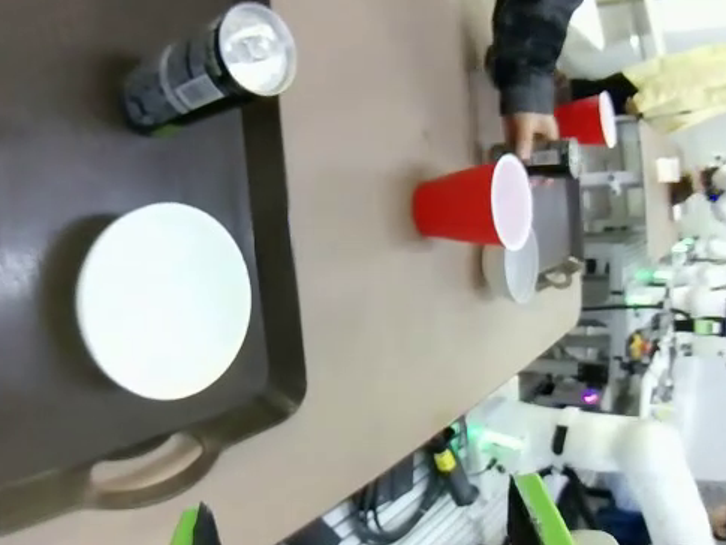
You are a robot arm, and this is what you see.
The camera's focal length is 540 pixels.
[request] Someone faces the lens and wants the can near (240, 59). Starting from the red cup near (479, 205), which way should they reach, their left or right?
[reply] right
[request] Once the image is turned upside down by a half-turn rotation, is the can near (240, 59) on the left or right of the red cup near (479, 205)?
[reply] right
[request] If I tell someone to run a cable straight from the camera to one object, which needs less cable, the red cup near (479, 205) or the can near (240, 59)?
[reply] the can
